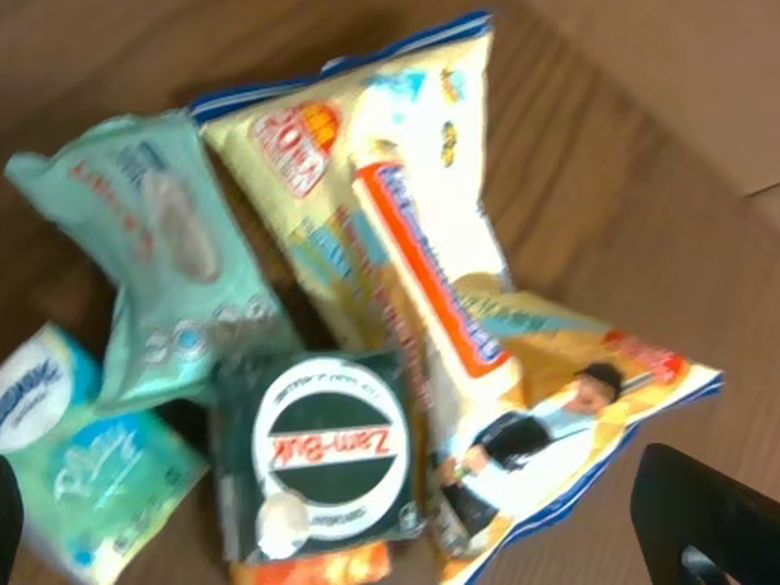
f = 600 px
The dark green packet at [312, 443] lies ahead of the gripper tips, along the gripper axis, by 8.1 centimeters.
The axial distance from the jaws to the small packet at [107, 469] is 7.9 centimeters.
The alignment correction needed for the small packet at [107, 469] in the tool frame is 6.8 centimeters to the left and 6.1 centimeters down.
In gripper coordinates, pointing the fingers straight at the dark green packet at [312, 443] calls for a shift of 0.2 centimeters to the left and 5.2 centimeters down.
